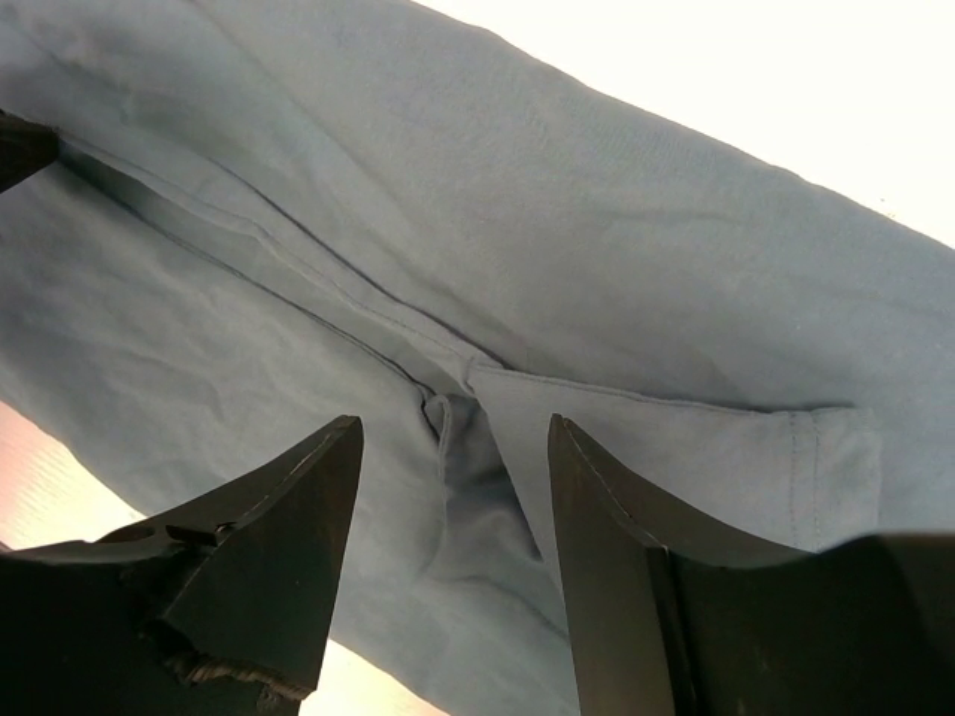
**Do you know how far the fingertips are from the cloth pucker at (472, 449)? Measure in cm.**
~6.8 centimeters

